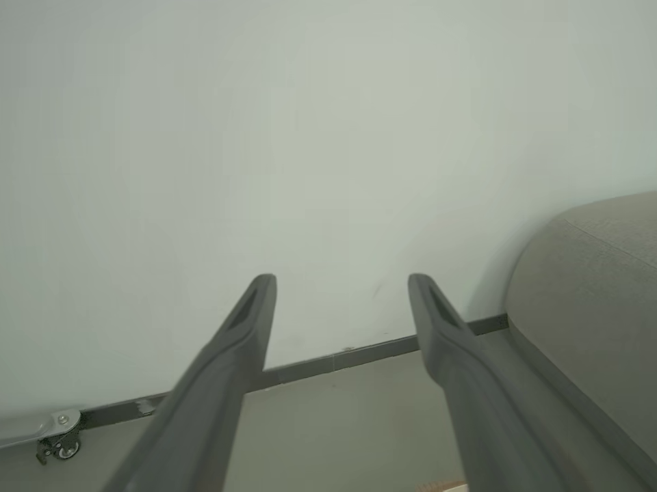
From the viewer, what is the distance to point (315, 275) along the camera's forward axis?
0.581 meters

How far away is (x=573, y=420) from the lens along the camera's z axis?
0.571m

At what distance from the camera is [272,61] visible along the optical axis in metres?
0.406

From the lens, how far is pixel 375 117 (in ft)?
1.522

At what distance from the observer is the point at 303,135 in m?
0.458

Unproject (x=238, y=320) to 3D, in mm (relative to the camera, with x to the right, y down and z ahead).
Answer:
(-23, 19, 86)

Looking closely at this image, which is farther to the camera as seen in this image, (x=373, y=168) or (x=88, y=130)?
(x=373, y=168)

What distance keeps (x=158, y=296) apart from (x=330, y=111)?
38.5 cm

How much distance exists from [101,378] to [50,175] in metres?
0.359

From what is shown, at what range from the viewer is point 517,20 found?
0.427 m

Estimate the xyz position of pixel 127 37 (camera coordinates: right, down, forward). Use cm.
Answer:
(-22.4, -23.3, 36.7)

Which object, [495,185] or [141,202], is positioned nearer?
[141,202]

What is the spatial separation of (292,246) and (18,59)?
0.395 metres

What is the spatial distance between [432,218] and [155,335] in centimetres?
50.8

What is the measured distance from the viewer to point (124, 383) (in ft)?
1.976

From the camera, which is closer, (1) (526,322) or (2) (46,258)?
(2) (46,258)

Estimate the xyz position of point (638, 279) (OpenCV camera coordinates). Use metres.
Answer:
(0.404, 0.044, 0.403)

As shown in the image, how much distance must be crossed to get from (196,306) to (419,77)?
0.490 metres

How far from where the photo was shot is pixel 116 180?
440 millimetres

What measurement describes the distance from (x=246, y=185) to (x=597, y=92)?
0.578m

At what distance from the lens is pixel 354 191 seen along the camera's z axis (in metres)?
0.515
